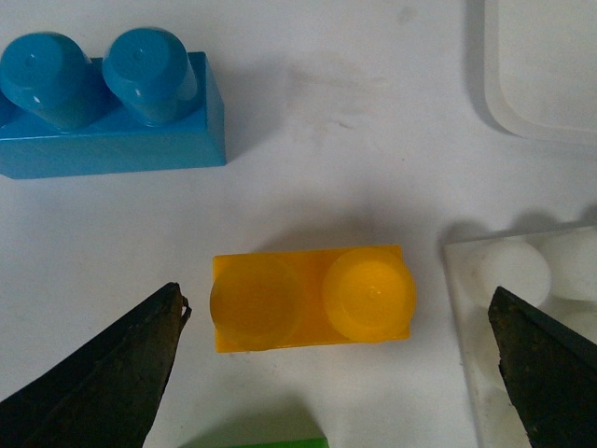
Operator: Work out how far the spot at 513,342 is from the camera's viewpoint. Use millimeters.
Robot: About 90 millimeters.
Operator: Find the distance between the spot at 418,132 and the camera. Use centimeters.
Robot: About 17.5 centimeters.
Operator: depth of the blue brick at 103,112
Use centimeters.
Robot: About 12.6 centimeters.
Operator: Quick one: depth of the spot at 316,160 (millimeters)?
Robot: About 170 millimeters.
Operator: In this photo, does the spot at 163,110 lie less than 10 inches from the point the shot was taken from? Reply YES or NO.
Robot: YES.
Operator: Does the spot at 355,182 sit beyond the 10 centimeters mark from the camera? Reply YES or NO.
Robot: YES.
